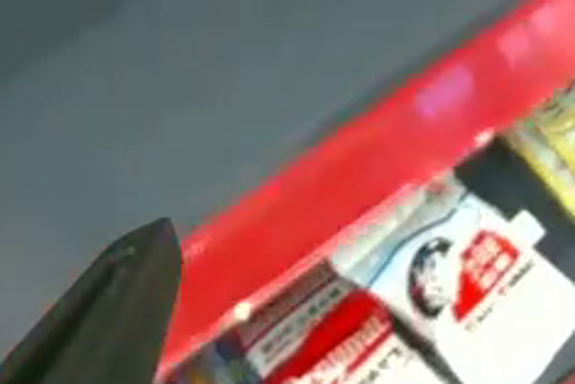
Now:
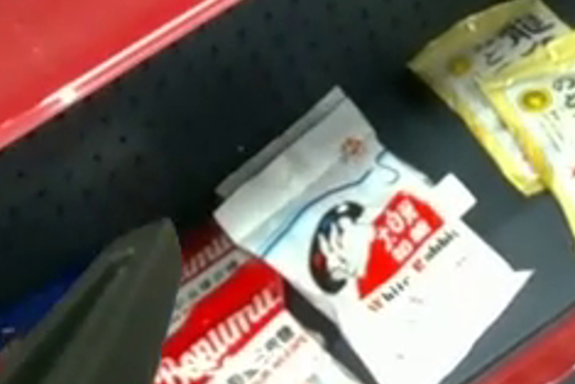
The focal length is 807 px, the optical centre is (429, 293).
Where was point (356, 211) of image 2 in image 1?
[445, 246]
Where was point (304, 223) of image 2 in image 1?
[401, 258]
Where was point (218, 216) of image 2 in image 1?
[330, 254]
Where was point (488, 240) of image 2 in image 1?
[558, 268]
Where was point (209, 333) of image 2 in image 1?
[327, 355]
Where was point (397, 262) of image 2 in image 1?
[484, 290]
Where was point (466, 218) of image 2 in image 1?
[538, 248]
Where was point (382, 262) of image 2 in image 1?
[472, 290]
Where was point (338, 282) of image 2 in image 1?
[436, 308]
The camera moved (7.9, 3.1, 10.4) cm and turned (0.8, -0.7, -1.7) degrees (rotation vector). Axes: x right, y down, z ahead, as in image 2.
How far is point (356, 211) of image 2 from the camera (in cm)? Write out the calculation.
In image 1: (445, 246)
Lens distortion: small
With the camera's turn undone = (445, 246) rotated by (-0.8, 0.7, 1.7) degrees = (456, 258)
Disparity in x = 456 − 356 = 100 px
Pixels from centre = 456 − 429 = 27 px
Depth = (focal length × move right − pixels from centre × move ahead) / disparity = (807 × 7.9 − 27 × 10.4) / 100 = (6375.3 − 280.8) / 100 = 6094.5 / 100 = 60.9 cm
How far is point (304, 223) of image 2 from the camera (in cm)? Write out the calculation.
In image 1: (401, 258)
Lens distortion: small
With the camera's turn undone = (401, 258) rotated by (-0.8, 0.7, 1.7) degrees = (412, 269)
Disparity in x = 412 − 304 = 108 px
Pixels from centre = 412 − 429 = -17 px
Depth = (focal length × move right − pixels from centre × move ahead) / disparity = (807 × 7.9 − (-17) × 10.4) / 108 = (6375.3 − (-176.8)) / 108 = 6552.1 / 108 = 60.7 cm
